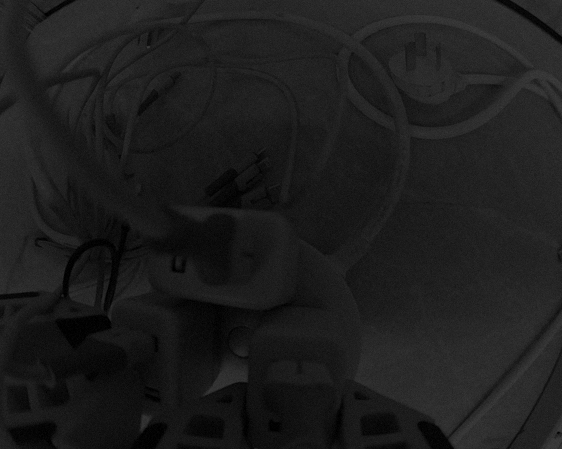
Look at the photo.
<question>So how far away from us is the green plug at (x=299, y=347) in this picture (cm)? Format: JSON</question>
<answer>{"answer_cm": 6.9}</answer>
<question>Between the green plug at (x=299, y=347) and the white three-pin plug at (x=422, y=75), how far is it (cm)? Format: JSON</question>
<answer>{"answer_cm": 13.7}</answer>
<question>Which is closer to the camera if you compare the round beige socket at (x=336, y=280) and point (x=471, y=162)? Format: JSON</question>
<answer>{"answer": "round beige socket at (x=336, y=280)"}</answer>
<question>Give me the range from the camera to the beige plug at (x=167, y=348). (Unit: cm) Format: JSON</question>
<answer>{"answer_cm": 7.6}</answer>
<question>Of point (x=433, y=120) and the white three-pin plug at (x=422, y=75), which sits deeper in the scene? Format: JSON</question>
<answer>{"answer": "point (x=433, y=120)"}</answer>
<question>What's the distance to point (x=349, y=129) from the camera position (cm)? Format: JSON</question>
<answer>{"answer_cm": 14.7}</answer>
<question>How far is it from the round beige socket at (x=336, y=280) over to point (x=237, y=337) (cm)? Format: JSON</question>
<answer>{"answer_cm": 4.3}</answer>
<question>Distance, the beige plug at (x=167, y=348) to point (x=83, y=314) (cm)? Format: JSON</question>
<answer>{"answer_cm": 3.9}</answer>
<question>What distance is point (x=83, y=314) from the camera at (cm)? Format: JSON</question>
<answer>{"answer_cm": 8.3}</answer>
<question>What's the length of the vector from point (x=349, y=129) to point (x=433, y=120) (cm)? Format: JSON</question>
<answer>{"answer_cm": 5.1}</answer>
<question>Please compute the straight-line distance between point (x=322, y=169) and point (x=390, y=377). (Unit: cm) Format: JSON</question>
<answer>{"answer_cm": 11.6}</answer>
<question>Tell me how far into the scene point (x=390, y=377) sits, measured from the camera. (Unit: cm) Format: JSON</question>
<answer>{"answer_cm": 13.7}</answer>
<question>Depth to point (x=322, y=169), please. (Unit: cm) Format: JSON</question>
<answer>{"answer_cm": 14.8}</answer>
